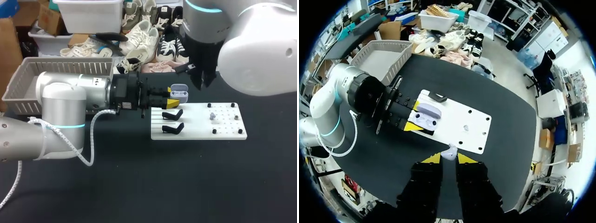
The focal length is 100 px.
- Is the camera closer to pixel (444,122) than to pixel (489,56)?
= yes
- Which of these two is further from the camera: pixel (419,55), pixel (528,75)?
= pixel (528,75)
- From where the camera is, is pixel (408,160) the more distant one compared to pixel (518,61)?
= no
- From this vantage point, how far off is pixel (385,50) in cm? Leave out the unit.
= 38.0
- Please give distance of pixel (385,50) from pixel (419,55). Answer in cm. Leave out the unit.
= 22.9
